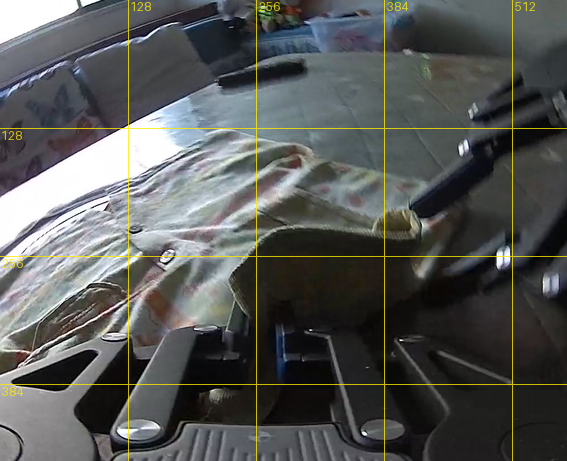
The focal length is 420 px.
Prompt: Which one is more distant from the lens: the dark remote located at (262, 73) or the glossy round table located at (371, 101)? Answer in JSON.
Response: {"estimate": "dark remote"}

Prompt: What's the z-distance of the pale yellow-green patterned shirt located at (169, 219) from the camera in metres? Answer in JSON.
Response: {"estimate_m": 0.350}

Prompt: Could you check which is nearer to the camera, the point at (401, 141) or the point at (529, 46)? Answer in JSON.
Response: {"estimate": "point at (401, 141)"}

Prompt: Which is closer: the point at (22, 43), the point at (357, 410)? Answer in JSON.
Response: {"estimate": "point at (357, 410)"}

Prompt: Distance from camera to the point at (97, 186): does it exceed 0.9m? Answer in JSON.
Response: {"estimate": false}

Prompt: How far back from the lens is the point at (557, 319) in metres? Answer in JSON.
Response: {"estimate_m": 0.173}

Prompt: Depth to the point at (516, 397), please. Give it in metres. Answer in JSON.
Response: {"estimate_m": 0.066}

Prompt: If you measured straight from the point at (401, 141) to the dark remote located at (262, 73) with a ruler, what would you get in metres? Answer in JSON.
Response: {"estimate_m": 0.414}

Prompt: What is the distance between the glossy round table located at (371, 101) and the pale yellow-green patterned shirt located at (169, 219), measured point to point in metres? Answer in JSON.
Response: {"estimate_m": 0.284}

